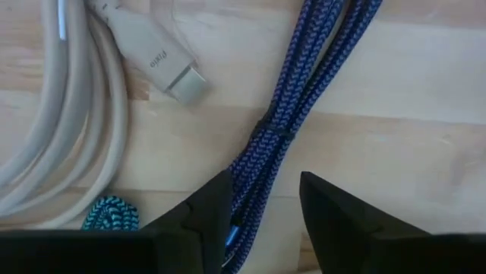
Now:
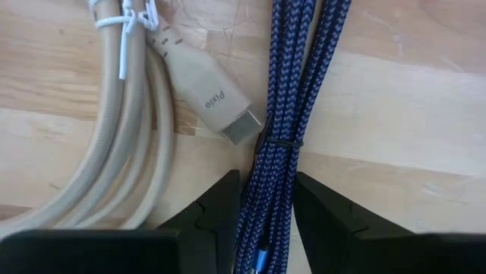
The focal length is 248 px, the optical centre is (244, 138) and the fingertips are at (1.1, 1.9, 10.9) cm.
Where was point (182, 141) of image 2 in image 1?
[137, 106]
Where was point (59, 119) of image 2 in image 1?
[15, 94]
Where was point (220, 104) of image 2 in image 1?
[164, 63]
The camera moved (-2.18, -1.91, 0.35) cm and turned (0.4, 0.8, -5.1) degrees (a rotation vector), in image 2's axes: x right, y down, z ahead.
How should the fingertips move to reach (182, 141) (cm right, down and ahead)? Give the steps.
Match in image 1: (137, 106)
Lens distortion: small
Corrected for the turn = (137, 106) rotated by (-0.4, -0.8, 5.1) degrees = (136, 98)
Shift in x = 136 - 182 = -46 px
Pixels from centre = 136 - 244 = -108 px
Depth = (focal length * move right - pixels from centre * move ahead) / shift = (248 * (-2.18) - (-108) * 0.35) / (-46) = (-540.64 - (-37.8)) / (-46) = -502.84 / (-46) = 10.9 cm
Right of the camera = (x - centre x) * depth / focal length = (182 - 244) * 10.9 / 248 = -2.7 cm
Down from the camera = (y - centre y) * depth / focal length = (141 - 138) * 10.9 / 248 = 0.1 cm
Offset = (right, down, depth) - fingertips = (-2.7, 0.1, 10.9) - (1.1, 1.9, 10.9) = (-3.8, -1.8, 0.0) cm
Would the fingertips close on that exact spot? maybe
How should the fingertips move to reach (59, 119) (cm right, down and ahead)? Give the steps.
Match in image 1: (15, 94)
Lens distortion: small
Corrected for the turn = (15, 94) rotated by (-0.4, -0.8, 5.1) degrees = (14, 75)
Shift in x = 14 - 59 = -45 px
Pixels from centre = 14 - 244 = -230 px
Depth = (focal length * move right - pixels from centre * move ahead) / shift = (248 * (-2.18) - (-230) * 0.35) / (-45) = (-540.64 - (-80.5)) / (-45) = -460.14 / (-45) = 10.2 cm
Right of the camera = (x - centre x) * depth / focal length = (59 - 244) * 10.2 / 248 = -7.6 cm
Down from the camera = (y - centre y) * depth / focal length = (119 - 138) * 10.2 / 248 = -0.8 cm
Offset = (right, down, depth) - fingertips = (-7.6, -0.8, 10.2) - (1.1, 1.9, 10.9) = (-8.7, -2.7, -0.7) cm
Would the fingertips close on that exact spot? no
